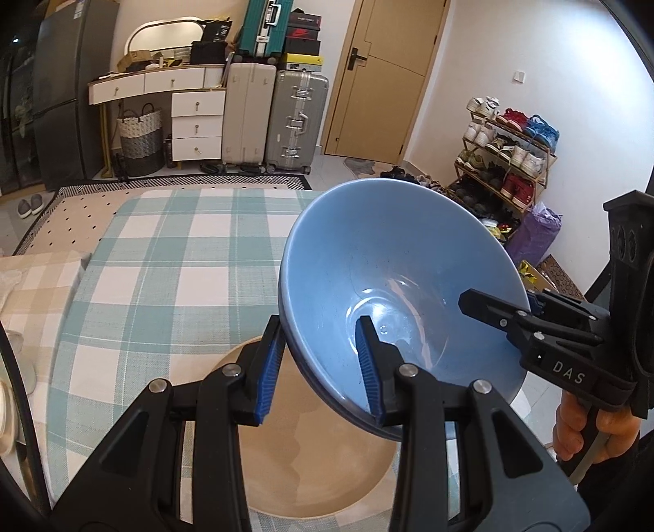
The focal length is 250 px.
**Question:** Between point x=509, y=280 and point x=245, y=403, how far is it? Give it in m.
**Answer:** 0.22

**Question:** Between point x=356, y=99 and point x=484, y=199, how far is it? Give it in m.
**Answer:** 1.69

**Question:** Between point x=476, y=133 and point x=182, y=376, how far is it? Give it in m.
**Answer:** 2.42

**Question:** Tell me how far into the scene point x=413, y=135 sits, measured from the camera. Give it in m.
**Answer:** 2.83

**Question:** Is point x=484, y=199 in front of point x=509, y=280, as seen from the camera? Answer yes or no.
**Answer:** no

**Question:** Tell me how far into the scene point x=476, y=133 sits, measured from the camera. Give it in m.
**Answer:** 1.67

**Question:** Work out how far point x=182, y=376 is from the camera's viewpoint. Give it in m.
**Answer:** 0.29

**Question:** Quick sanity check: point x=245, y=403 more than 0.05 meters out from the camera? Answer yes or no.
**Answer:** yes

